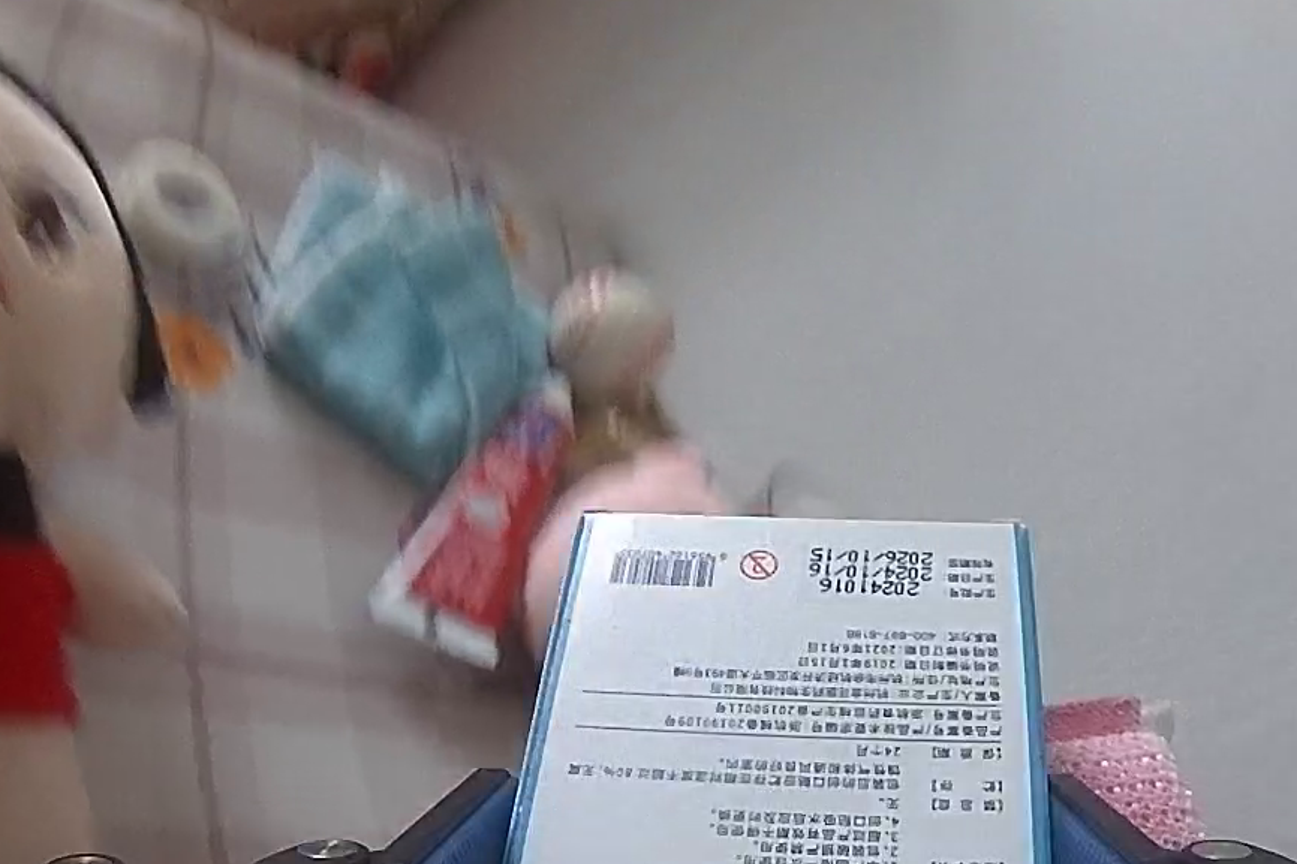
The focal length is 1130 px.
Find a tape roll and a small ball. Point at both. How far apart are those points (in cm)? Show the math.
Tape roll: at (178, 211), depth ~ 34.9 cm
Small ball: at (611, 333), depth ~ 47.2 cm
Offset in the image plane ~ 14.6 cm
Depth offset = 47.2 - 34.9 = 12.3 cm
Total distance = sqrt(offset in the image plane**2 + depth offset**2) = sqrt(14.6**2 + 12.3**2) = 19.1 cm
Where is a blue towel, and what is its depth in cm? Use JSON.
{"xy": [396, 313], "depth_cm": 41.0}
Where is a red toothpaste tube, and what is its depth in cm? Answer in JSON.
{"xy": [454, 590], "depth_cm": 34.7}
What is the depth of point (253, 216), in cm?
39.2
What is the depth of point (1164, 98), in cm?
41.9
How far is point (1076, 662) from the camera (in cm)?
40.5
